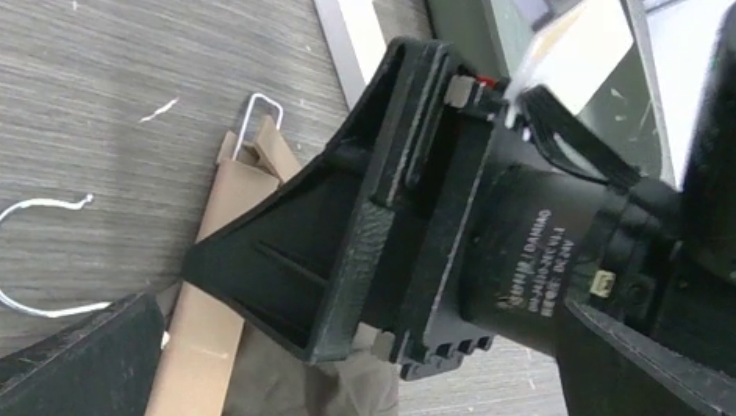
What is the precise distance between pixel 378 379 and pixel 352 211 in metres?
0.172

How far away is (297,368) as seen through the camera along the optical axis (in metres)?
0.310

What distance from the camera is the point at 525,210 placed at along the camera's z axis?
20.0 cm

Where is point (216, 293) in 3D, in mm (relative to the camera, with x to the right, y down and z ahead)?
(-54, 30, 239)

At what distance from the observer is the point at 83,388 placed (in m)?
0.107

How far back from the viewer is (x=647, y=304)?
180 millimetres

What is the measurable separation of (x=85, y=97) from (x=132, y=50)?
0.036 meters

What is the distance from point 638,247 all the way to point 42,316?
210mm

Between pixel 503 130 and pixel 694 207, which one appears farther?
pixel 503 130

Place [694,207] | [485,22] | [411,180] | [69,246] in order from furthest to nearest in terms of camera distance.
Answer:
[485,22] > [69,246] > [411,180] > [694,207]

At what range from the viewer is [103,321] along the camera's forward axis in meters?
0.122

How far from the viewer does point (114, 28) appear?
0.305m

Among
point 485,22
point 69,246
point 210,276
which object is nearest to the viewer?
point 210,276

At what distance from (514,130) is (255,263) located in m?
0.097

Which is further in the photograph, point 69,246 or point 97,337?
point 69,246

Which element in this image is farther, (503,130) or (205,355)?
(205,355)

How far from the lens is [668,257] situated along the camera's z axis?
0.182 meters

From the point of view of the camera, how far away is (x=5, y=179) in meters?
0.256

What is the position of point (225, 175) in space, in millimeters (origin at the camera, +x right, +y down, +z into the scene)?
(-68, -15, 322)

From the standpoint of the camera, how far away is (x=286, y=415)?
0.299 metres

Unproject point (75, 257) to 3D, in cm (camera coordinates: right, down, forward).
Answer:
(-11.7, 2.0, 26.8)

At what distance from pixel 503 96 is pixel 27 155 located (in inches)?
7.24

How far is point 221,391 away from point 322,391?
0.060 meters
